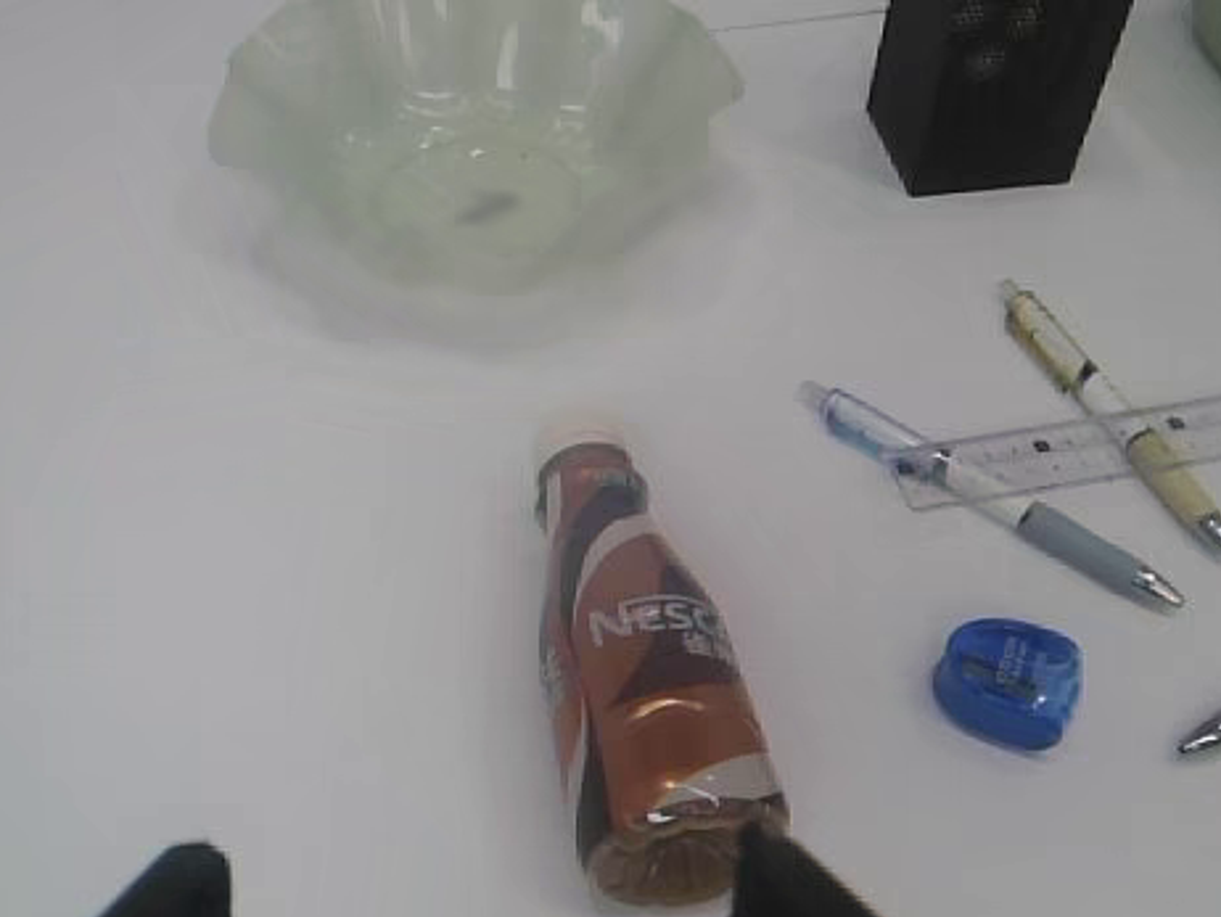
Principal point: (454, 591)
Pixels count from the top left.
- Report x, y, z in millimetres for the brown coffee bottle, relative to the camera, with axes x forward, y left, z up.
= (343, -53, -38)
